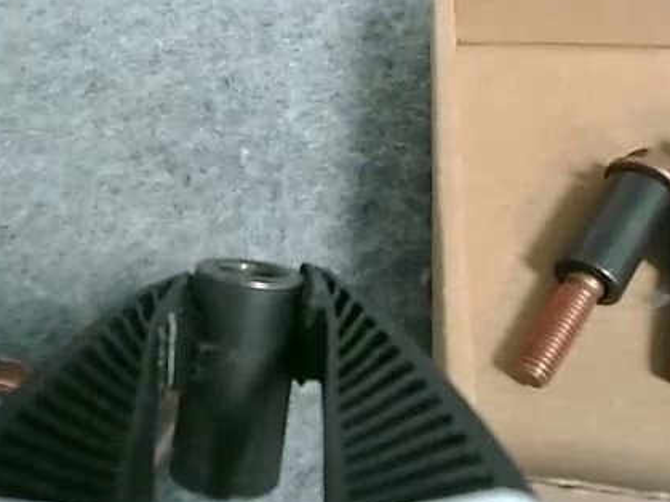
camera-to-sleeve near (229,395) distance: 12 centimetres
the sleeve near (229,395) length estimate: 4 centimetres
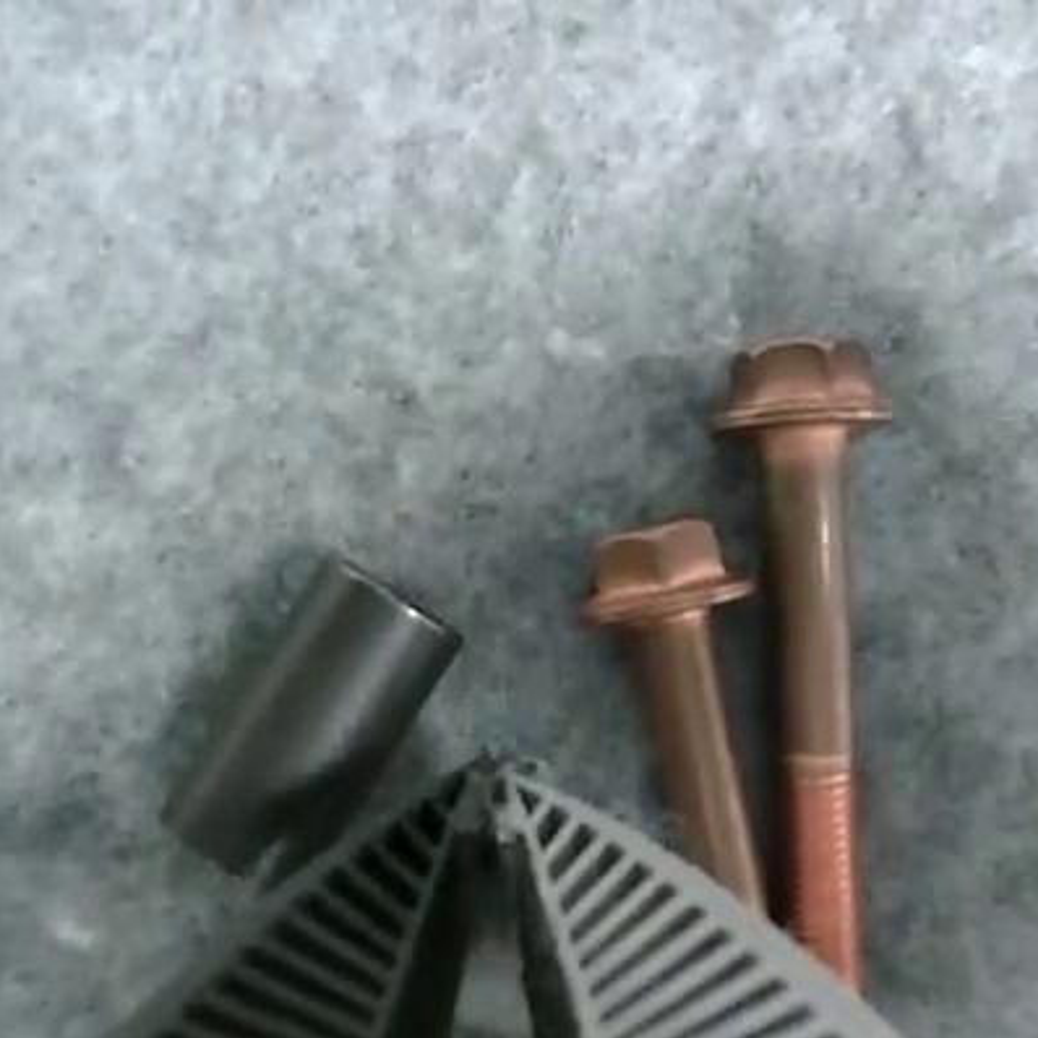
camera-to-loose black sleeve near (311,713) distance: 12 centimetres
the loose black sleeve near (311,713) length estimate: 3 centimetres
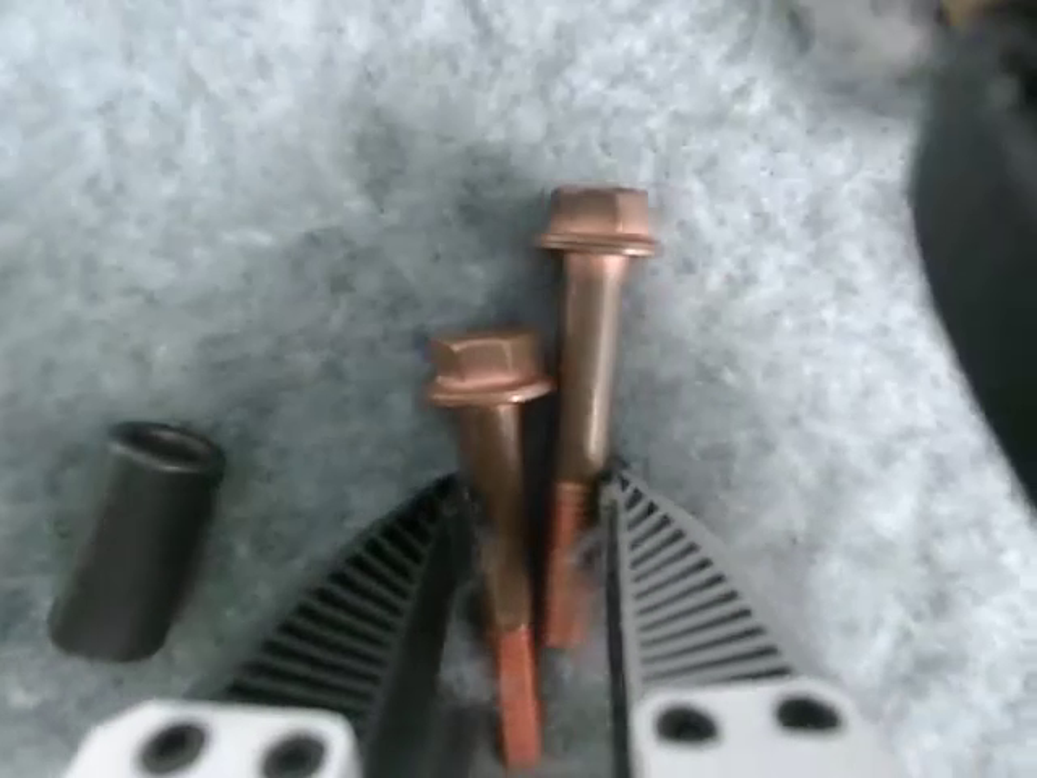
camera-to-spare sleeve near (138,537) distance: 11 centimetres
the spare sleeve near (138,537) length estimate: 4 centimetres
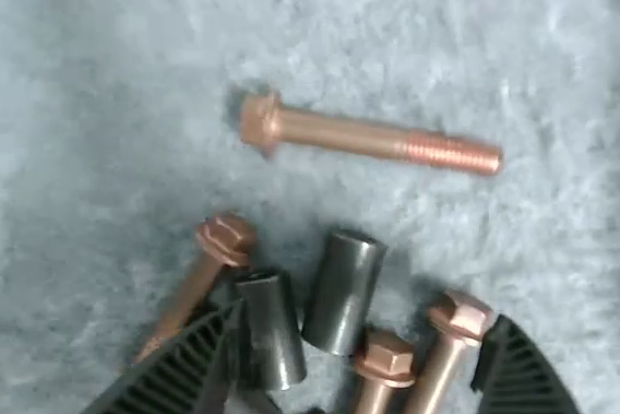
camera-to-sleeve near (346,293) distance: 14 centimetres
